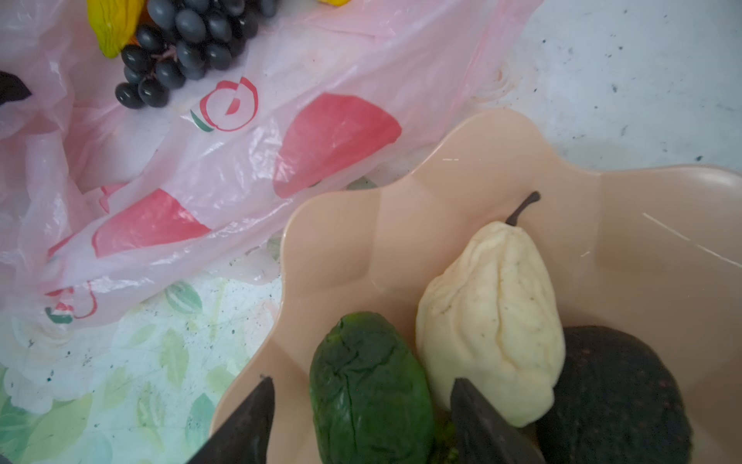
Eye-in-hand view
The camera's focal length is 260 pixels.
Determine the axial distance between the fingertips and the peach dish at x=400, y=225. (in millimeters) 65 millimeters.
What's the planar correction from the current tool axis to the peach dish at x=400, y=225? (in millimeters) 18 millimeters right, 34 millimeters up.
